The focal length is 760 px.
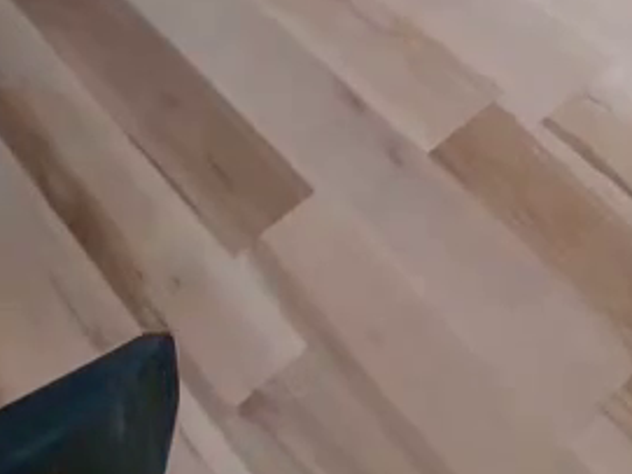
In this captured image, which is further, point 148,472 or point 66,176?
point 66,176

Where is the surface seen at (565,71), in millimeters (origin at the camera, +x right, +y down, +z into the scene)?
(108, -72, 320)

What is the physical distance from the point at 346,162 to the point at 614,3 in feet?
0.466

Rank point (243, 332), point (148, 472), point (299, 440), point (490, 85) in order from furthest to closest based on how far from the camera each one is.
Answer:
point (490, 85) > point (243, 332) > point (299, 440) > point (148, 472)

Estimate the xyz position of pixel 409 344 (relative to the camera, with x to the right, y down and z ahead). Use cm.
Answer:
(3.5, 4.0, 28.0)

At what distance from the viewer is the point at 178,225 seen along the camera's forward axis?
12.64 inches

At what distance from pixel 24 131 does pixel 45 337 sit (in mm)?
104

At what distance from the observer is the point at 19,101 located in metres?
0.367

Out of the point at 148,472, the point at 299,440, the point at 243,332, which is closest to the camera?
the point at 148,472

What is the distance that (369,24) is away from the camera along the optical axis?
0.350 m

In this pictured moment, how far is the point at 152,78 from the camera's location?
0.359m

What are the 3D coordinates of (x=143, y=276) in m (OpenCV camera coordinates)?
(-0.069, 0.016, 0.313)

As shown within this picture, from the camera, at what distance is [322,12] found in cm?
35.9

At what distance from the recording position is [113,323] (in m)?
0.306

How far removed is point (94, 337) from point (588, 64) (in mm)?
234

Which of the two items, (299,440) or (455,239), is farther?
(455,239)

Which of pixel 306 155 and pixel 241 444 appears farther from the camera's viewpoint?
pixel 306 155

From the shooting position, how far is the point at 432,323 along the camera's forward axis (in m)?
0.282

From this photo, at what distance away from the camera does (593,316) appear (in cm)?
27.1

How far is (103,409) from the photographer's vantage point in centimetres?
8.4

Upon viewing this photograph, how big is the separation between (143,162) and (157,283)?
0.059 metres

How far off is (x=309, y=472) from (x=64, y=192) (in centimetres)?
16.4

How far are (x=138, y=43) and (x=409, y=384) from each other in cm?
21.1
